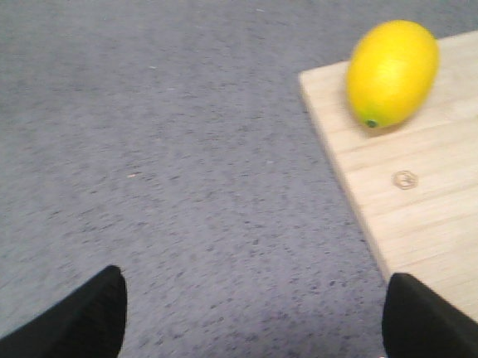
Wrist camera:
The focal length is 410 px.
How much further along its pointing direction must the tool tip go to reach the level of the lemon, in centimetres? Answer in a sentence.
That'd be 19.4 cm.
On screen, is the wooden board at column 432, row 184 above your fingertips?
Yes.
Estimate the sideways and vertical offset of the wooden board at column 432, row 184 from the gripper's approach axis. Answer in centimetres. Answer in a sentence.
Shift 12.6 cm right and 3.2 cm down.
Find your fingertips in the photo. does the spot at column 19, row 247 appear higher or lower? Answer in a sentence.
In the photo, the spot at column 19, row 247 appears higher than the fingertips.
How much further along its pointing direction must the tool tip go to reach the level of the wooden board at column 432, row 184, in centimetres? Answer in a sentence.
That'd be 17.4 cm.
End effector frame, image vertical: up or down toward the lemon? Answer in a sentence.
I'd say up.
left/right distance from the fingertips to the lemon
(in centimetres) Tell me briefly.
Probably 9.6 cm right.
